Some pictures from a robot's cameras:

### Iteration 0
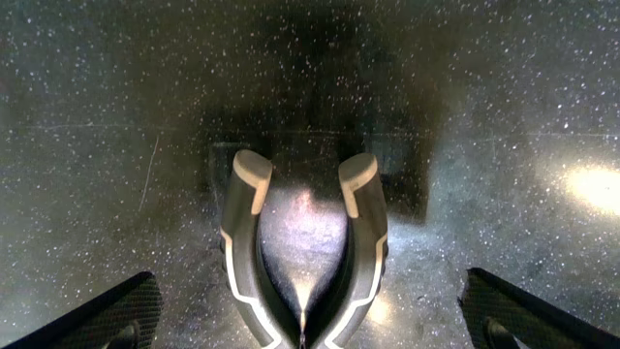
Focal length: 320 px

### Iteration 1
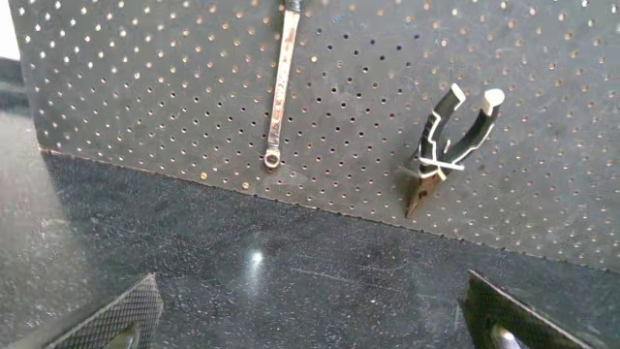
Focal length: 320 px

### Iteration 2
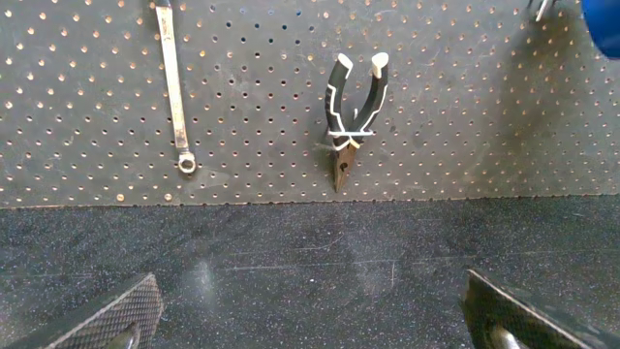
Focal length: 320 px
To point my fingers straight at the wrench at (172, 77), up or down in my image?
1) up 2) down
1

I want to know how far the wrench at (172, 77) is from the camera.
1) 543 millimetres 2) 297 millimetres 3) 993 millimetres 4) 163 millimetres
2

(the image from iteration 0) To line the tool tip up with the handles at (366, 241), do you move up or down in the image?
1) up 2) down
1

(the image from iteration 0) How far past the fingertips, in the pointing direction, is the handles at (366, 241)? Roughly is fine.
11 millimetres

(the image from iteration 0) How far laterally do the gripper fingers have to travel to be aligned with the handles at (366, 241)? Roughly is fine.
Right by 19 millimetres

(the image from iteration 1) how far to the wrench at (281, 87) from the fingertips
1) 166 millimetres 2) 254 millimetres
2

